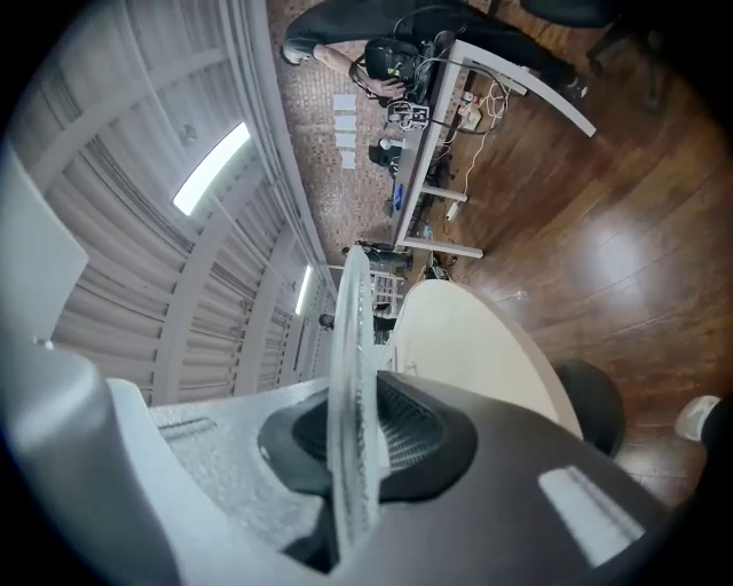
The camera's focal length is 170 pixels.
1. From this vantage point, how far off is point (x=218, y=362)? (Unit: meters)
Close to 1.923 meters.
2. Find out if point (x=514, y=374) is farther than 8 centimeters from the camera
yes
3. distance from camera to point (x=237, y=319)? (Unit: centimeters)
It's 237.3 centimeters away.
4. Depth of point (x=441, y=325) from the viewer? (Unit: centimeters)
28.4 centimeters, roughly.
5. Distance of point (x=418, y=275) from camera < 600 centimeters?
yes
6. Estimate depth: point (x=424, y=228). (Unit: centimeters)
That's 278.0 centimeters.
